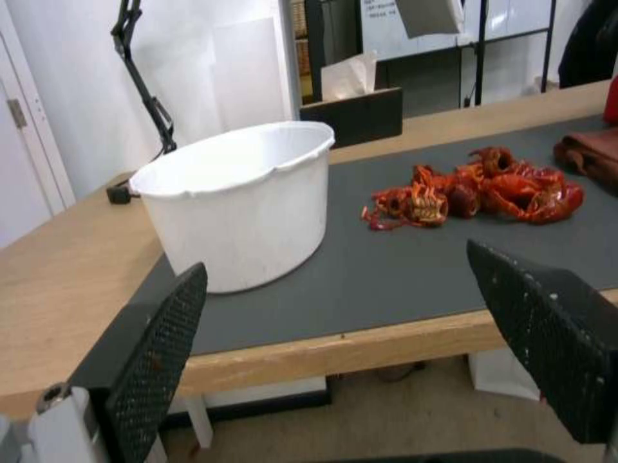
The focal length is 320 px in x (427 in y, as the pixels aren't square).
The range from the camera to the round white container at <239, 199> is 27 centimeters.
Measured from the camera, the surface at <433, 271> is 30 centimeters away.
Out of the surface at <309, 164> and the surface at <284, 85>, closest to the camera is the surface at <309, 164>.
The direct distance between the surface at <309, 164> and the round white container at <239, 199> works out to 7 centimeters.
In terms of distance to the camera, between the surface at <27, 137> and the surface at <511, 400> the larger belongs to the surface at <511, 400>.
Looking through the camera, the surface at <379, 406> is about 108 centimeters away.
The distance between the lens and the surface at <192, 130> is 87 centimeters.
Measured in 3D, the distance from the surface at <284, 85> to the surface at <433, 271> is 62 centimeters.
